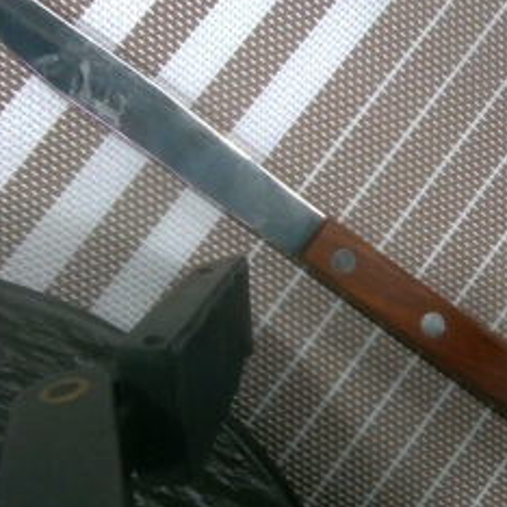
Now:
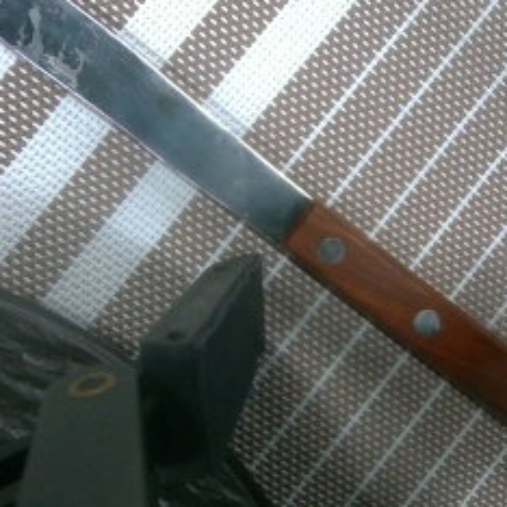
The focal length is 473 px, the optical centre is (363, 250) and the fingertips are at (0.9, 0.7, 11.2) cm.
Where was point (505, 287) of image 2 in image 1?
[505, 292]
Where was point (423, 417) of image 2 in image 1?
[434, 417]
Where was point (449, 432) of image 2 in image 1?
[460, 431]
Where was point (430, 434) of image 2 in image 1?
[441, 433]
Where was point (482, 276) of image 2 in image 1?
[482, 282]
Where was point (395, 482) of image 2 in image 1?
[410, 480]
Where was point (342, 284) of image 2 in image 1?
[354, 291]
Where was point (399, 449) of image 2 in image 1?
[413, 448]
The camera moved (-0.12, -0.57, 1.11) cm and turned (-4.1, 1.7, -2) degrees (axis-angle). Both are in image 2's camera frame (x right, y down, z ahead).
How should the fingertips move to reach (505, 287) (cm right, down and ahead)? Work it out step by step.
Match in image 1: (505, 292)
Lens distortion: small
With the camera's turn undone = (505, 292) rotated by (4.1, -1.7, 2) degrees = (488, 262)
Shift in y = 262 - 287 = -25 px
Pixels from centre = 262 - 250 = 12 px
Depth = (focal length × move down - pixels from centre × move ahead) / shift = (473 × (-0.57) - 12 × 1.11) / (-25) = (-269.61 - 13.32) / (-25) = -282.93 / (-25) = 11.3 cm
Right of the camera = (x - centre x) × depth / focal length = (505 - 363) × 11.3 / 473 = 3.4 cm
Down from the camera = (y - centre y) × depth / focal length = (287 - 250) × 11.3 / 473 = 0.9 cm
From the fingertips = (right, down, depth) - fingertips = (3.4, 0.9, 11.3) - (0.9, 0.7, 11.2) = (2.5, 0.2, 0.1) cm
Is that point where the fingertips would close? maybe
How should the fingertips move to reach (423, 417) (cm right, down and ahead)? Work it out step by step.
Match in image 1: (434, 417)
Lens distortion: small
With the camera's turn undone = (434, 417) rotated by (4.1, -1.7, 2) degrees = (413, 381)
Shift in y = 381 - 417 = -36 px
Pixels from centre = 381 - 250 = 131 px
Depth = (focal length × move down - pixels from centre × move ahead) / shift = (473 × (-0.57) - 131 × 1.11) / (-36) = (-269.61 - 145.41) / (-36) = -415.02 / (-36) = 11.5 cm
Right of the camera = (x - centre x) × depth / focal length = (423 - 363) × 11.5 / 473 = 1.5 cm
Down from the camera = (y - centre y) × depth / focal length = (417 - 250) × 11.5 / 473 = 4.1 cm
From the fingertips = (right, down, depth) - fingertips = (1.5, 4.1, 11.5) - (0.9, 0.7, 11.2) = (0.6, 3.4, 0.3) cm
Is that point where the fingertips would close? no
